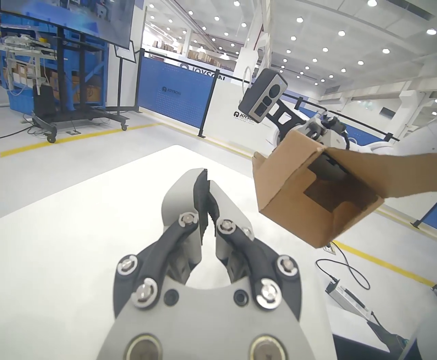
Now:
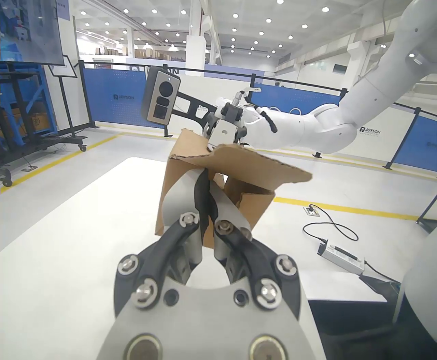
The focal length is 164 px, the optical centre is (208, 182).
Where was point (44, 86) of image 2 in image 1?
[105, 63]
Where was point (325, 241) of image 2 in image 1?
[337, 281]
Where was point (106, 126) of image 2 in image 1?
[147, 113]
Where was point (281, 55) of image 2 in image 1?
[329, 85]
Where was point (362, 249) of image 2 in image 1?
[371, 299]
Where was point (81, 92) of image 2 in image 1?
[134, 78]
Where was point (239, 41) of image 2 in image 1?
[291, 63]
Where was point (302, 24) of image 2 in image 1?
[358, 60]
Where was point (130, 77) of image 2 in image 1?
[182, 74]
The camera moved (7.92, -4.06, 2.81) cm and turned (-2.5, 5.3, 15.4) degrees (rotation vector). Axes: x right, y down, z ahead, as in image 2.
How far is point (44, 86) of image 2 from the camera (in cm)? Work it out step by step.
Match in image 1: (105, 63)
Lens distortion: too large to triangulate
Estimated depth ≈ 209.3 cm
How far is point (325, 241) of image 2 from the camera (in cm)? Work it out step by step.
Match in image 1: (337, 281)
Lens distortion: too large to triangulate
Estimated depth ≈ 117.5 cm
